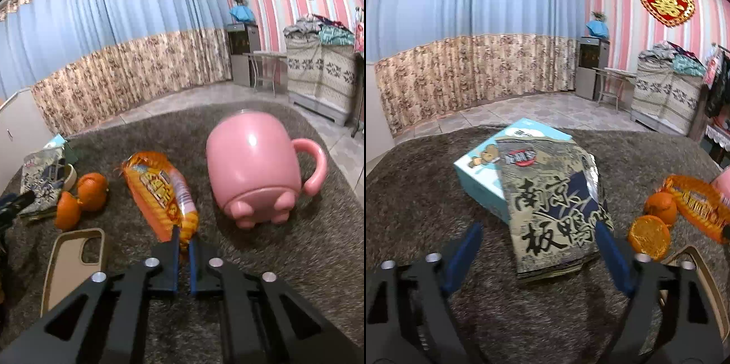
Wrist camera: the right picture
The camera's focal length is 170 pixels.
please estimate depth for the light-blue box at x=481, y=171 about 138 mm
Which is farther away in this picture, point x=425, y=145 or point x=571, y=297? point x=425, y=145
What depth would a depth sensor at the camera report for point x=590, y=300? about 109 mm
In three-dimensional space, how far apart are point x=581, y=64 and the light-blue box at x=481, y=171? about 2790 mm
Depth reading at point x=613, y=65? about 2067 mm
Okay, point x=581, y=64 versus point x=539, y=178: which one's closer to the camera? point x=539, y=178
